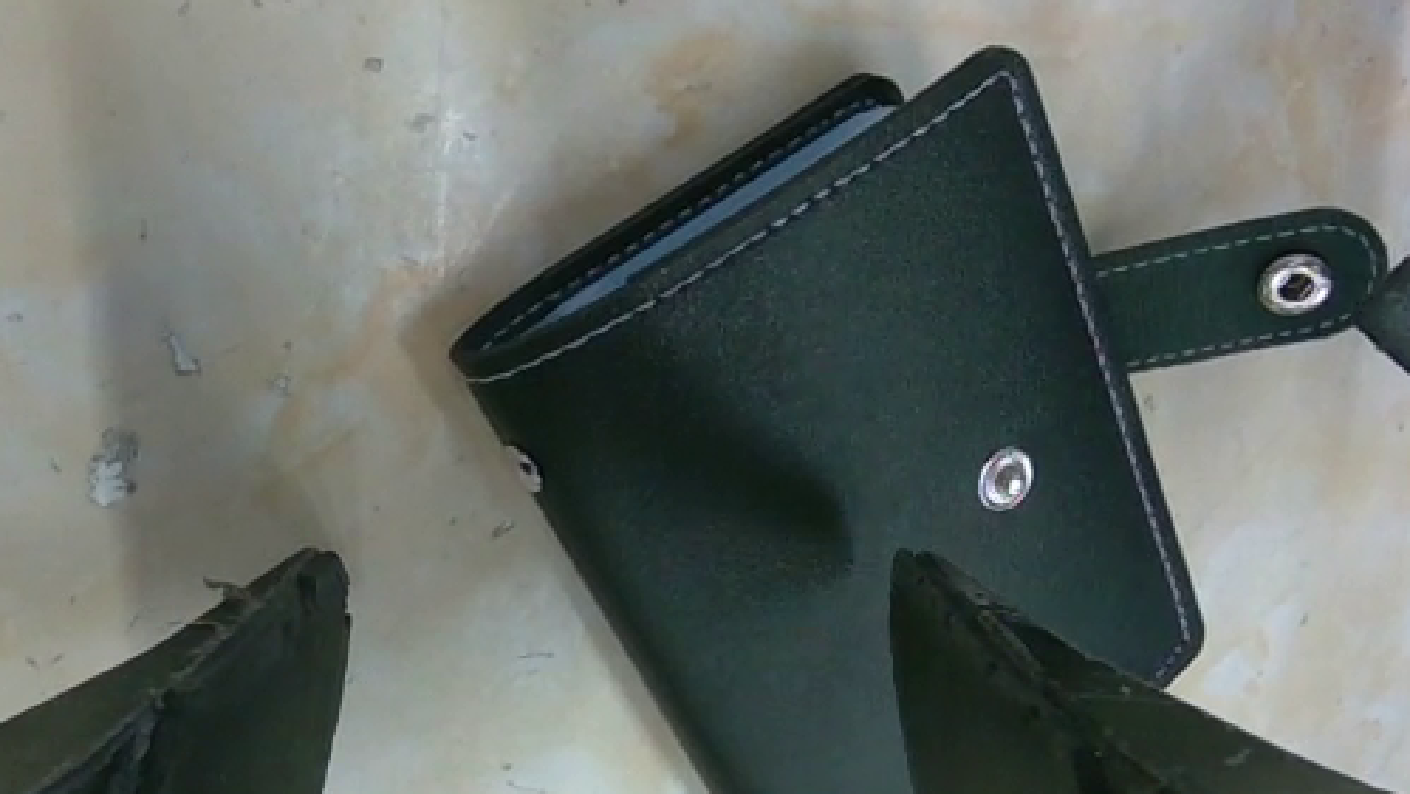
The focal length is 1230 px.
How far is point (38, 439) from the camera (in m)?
0.14
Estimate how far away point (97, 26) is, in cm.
12.9
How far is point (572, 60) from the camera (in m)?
0.15
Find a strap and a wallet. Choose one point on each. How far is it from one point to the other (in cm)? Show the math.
Strap: pixel (1188, 298), depth ≈ 18.2 cm
Wallet: pixel (798, 388), depth ≈ 15.0 cm
Difference across the image ≈ 6.5 cm
Depth difference = 18.2 - 15.0 = 3.2 cm
Total distance = sqrt(difference across the image^2 + depth difference^2) = sqrt(6.5^2 + 3.2^2) = 7.2 cm
